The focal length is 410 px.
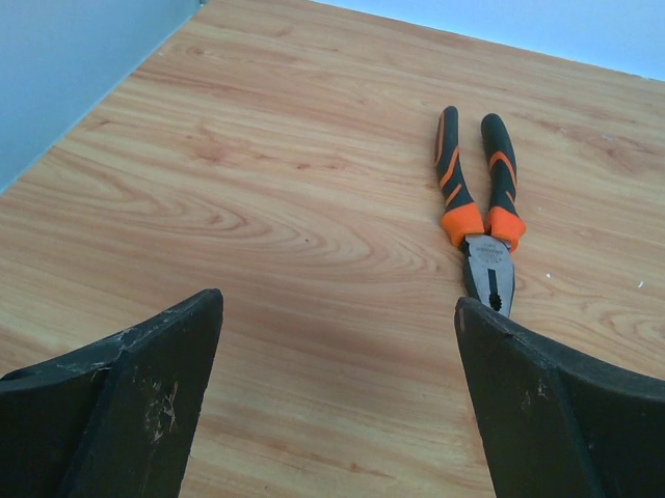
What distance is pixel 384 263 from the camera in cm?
25.9

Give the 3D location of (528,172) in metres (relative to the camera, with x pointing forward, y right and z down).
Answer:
(0.324, 0.152, -0.064)

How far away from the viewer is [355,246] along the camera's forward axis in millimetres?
265

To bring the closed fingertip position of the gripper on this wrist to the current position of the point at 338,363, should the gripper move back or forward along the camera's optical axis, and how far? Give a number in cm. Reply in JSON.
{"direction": "forward", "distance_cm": 6.9}

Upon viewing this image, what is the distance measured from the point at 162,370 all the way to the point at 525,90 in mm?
417

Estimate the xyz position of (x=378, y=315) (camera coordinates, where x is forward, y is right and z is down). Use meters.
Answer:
(0.237, 0.023, 0.037)

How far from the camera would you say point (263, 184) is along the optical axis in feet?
0.952

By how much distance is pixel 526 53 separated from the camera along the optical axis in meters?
0.439

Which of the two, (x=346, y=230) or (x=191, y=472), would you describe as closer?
(x=191, y=472)

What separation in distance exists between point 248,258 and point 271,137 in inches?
4.59

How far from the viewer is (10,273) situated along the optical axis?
0.231 meters

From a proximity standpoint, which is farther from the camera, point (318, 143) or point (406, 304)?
point (318, 143)

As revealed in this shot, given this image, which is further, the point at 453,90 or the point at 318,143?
the point at 453,90

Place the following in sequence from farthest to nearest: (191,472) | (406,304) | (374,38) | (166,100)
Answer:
(374,38) → (166,100) → (406,304) → (191,472)

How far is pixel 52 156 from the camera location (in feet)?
0.944

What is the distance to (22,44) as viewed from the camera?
0.292m

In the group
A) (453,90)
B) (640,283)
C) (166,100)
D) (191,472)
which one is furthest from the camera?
(453,90)

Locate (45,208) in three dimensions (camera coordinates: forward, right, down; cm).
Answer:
(26.1, -19.1, -2.9)

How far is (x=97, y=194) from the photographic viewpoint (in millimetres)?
271

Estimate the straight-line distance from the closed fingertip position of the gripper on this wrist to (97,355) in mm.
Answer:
81

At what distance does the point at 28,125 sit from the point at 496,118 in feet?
1.187

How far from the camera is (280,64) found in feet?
1.250

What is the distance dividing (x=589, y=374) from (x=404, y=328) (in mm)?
157

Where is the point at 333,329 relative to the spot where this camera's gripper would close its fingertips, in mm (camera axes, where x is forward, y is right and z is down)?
(80, -3, 25)

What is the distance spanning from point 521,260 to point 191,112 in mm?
276

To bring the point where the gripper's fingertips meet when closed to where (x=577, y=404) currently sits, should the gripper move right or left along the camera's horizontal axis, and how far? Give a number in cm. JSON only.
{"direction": "right", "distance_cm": 4.4}

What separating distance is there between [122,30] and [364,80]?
0.765 ft
